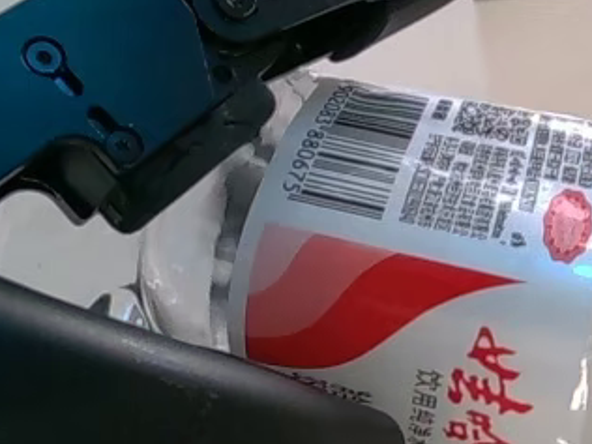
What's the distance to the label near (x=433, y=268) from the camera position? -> 8.2 centimeters
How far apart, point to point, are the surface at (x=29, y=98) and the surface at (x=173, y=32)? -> 2.0 centimeters
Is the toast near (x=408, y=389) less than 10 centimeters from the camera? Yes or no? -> not in this picture
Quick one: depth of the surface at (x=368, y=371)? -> 8.6 centimeters
